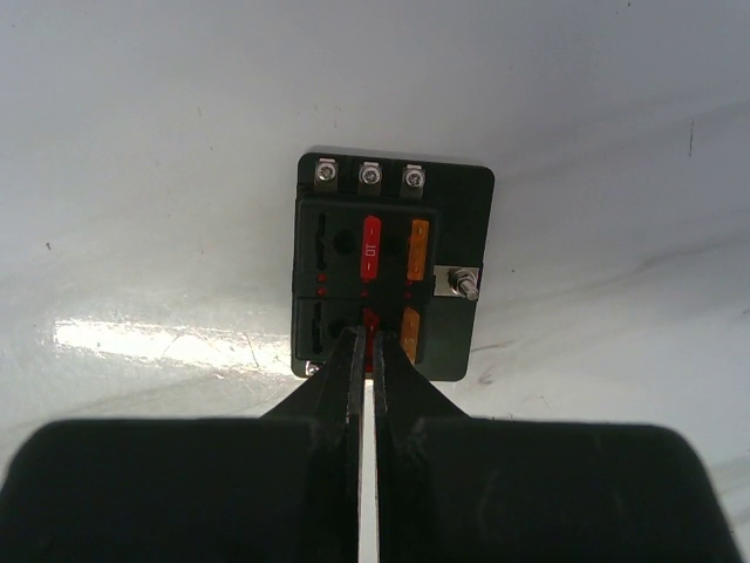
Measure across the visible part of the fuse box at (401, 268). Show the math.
Real size: about 7.2 cm
Endpoints: (294, 261), (482, 274)
Apparent size = sqrt((482 - 294)^2 + (274 - 261)^2) = 188 px
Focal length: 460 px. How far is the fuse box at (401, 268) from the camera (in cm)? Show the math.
Distance from the camera = focal length * real size / apparent size = 460 * 7.2 / 188 = 17.6 cm
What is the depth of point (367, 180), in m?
0.161
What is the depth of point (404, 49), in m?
0.155
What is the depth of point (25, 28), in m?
0.142
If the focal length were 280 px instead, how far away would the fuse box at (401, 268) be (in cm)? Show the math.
Distance from the camera = focal length * real size / apparent size = 280 * 7.2 / 188 = 10.7 cm
